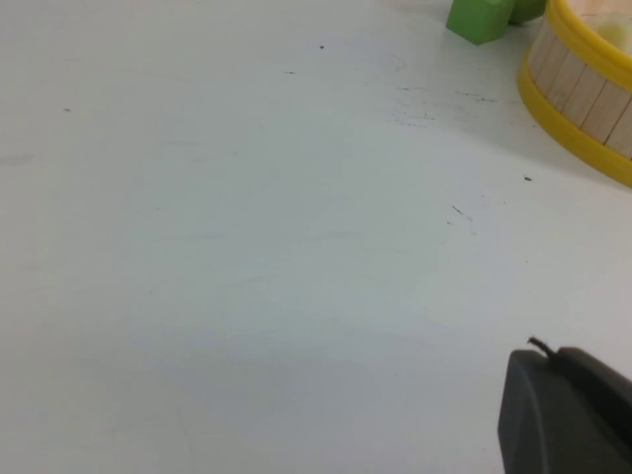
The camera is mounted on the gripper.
Is the point at (199,417) more remote from the camera than the point at (507,270)?
A) Yes B) No
B
quick q: the point at (403,197) farther from cam than the point at (284,347)?
A) Yes B) No
A
Which sits in front relative to the camera, the point at (289,315) or the point at (436,79)?
A) the point at (436,79) B) the point at (289,315)
B
Work out how far the point at (7,29) is from the camera's viewpoint.
A) 14.9 centimeters B) 38.1 centimeters C) 23.9 centimeters
B
Find the real distance, not the image one, between the point at (403,197) and the point at (284,347).
A) 3.9 centimeters B) 6.8 centimeters C) 12.1 centimeters D) 21.3 centimeters
C
What distance is there between the point at (289,315) and the point at (436,79)?
A) 36.6 centimeters B) 24.4 centimeters
B
Distance, the point at (507,270) to the point at (199,417)?
A) 1.7 centimeters B) 3.7 centimeters C) 16.5 centimeters D) 7.8 centimeters
C
